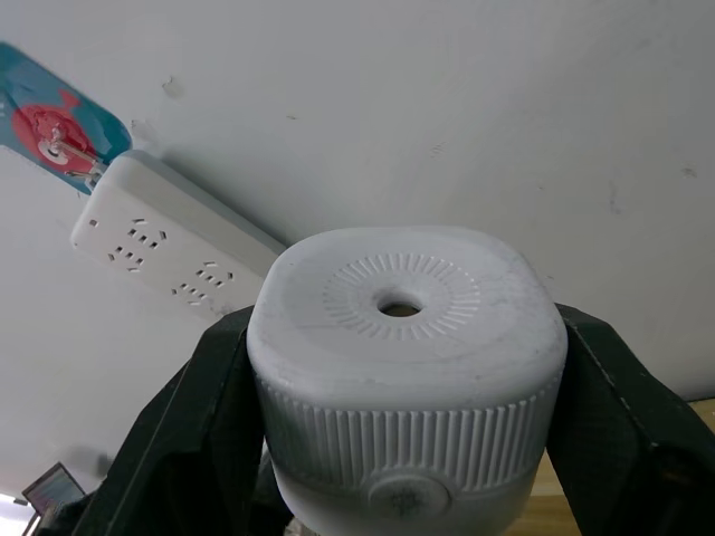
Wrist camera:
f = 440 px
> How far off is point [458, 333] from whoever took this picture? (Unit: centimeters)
Point [458, 333] sits about 7.3 centimeters away.
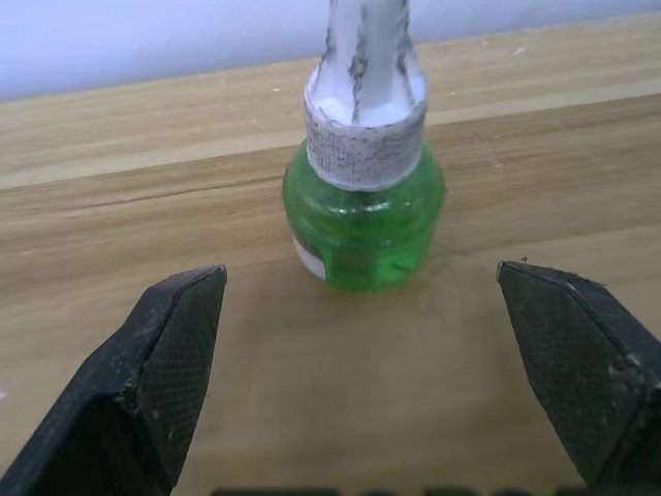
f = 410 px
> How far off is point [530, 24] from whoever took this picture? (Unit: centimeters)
Point [530, 24] sits about 21.2 centimeters away.
